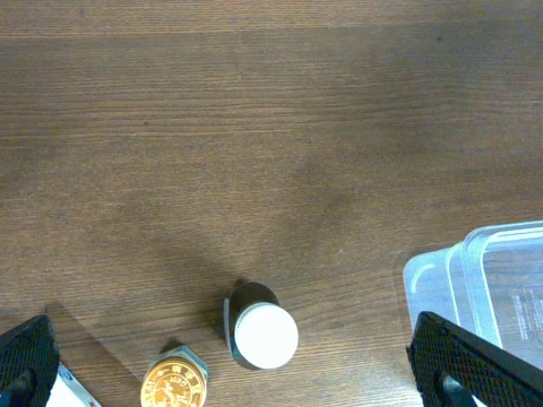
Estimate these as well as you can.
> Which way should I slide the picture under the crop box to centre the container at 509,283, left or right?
left
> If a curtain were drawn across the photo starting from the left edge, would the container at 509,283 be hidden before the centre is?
no
